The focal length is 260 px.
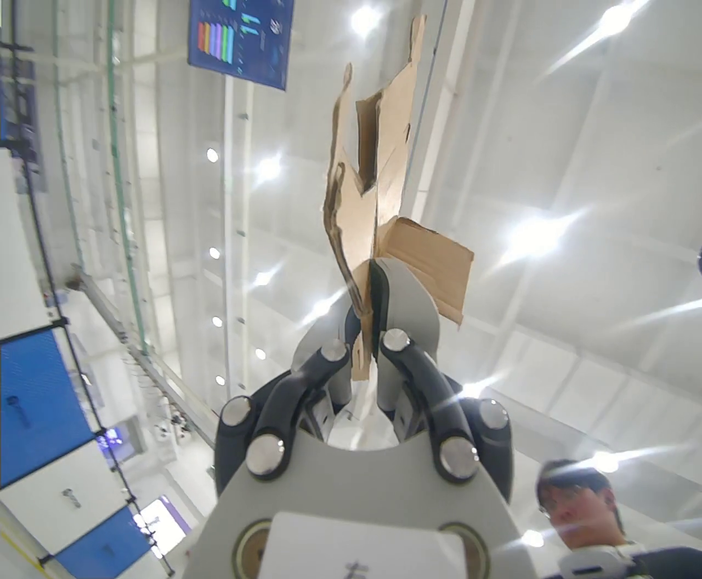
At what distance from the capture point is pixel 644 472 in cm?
319.5

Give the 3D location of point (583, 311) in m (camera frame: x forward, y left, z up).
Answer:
(3.389, -2.894, -0.434)

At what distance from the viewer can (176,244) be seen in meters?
4.924

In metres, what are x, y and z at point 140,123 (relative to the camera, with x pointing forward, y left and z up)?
(3.947, 3.626, 2.533)

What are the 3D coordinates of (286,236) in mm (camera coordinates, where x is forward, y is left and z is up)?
(4477, 1274, 719)

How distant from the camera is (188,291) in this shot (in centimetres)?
525.2

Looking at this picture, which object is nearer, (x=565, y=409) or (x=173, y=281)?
(x=565, y=409)

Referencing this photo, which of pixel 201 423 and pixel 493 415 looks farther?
pixel 201 423

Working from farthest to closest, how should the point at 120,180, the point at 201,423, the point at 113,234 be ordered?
the point at 201,423 → the point at 113,234 → the point at 120,180

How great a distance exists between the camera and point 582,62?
2729 mm

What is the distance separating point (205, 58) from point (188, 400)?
627.2 centimetres

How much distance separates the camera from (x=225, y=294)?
4.918m

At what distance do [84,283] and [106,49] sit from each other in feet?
13.614

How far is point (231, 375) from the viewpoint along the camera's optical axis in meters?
5.471

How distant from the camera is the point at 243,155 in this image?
408.5cm

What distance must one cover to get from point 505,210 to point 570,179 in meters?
0.750

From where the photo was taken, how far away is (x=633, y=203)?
2.825m

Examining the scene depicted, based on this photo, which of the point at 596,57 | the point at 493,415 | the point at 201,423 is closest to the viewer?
the point at 493,415

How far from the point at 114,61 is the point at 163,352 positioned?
5376mm

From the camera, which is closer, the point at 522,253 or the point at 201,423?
the point at 522,253

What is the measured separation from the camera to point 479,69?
3351 millimetres

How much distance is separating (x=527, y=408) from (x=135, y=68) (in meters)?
8.035

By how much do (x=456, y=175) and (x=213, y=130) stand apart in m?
3.853
